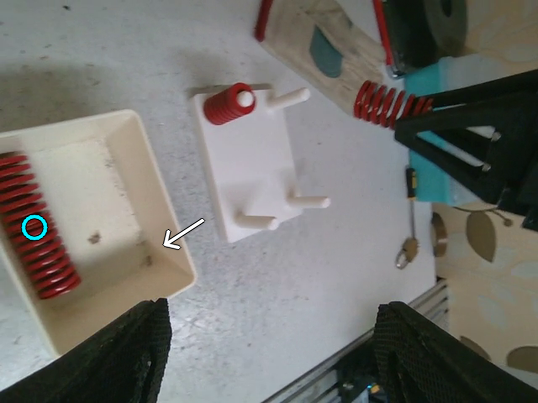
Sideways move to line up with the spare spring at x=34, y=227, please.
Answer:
173 millimeters left.
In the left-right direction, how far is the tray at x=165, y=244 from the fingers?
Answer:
98 millimeters left.
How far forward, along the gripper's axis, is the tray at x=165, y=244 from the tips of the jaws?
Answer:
171 millimeters.
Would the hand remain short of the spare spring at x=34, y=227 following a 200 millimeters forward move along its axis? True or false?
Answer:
False.
